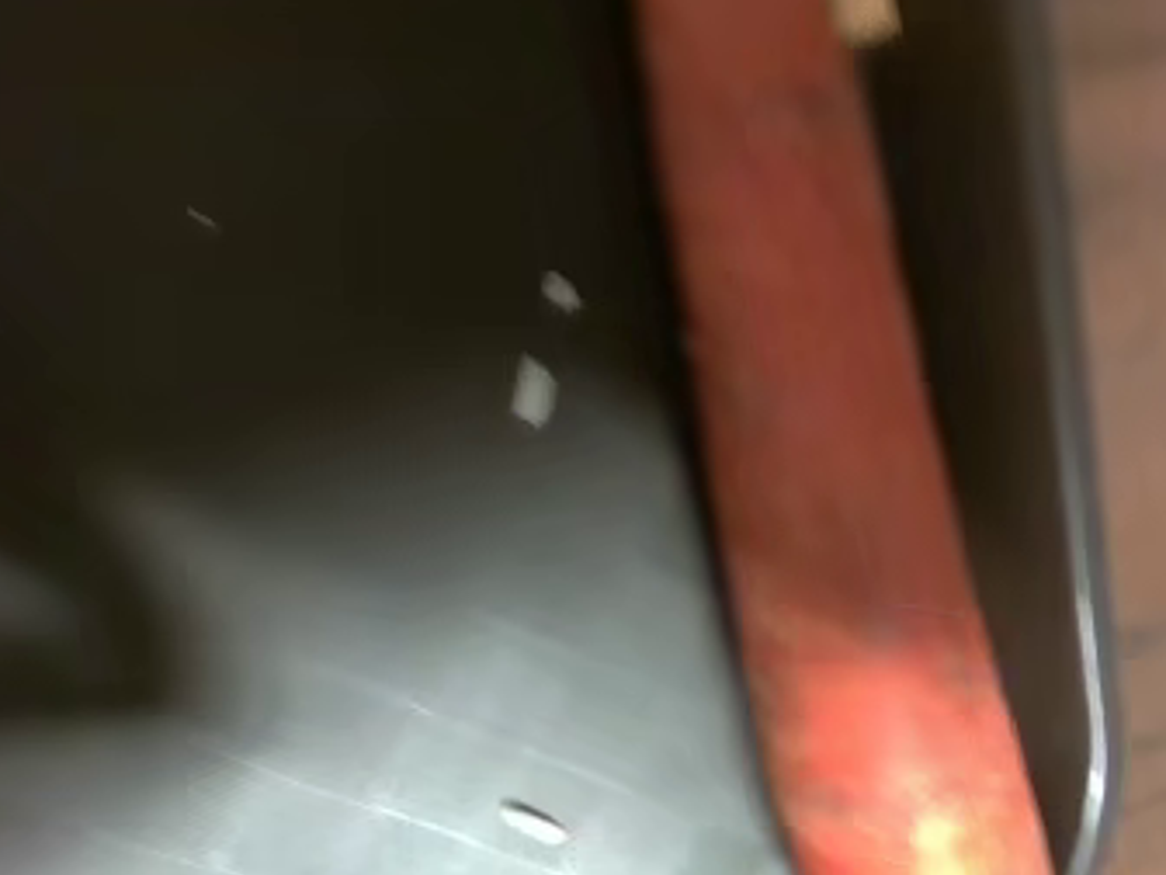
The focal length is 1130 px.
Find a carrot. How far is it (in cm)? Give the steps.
Pixel: (876, 703)
Opposite edges: (718, 523), (940, 469)
Size in the image = √((940 - 718)² + (523 - 469)²) = 228 px
Actual size ≈ 2.3 cm
Distance from the camera = focal length × actual size / size in the image = 1130 × 2.3 / 228 = 11.4 cm
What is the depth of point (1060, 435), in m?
0.130
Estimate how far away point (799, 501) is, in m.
0.110
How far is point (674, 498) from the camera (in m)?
0.128
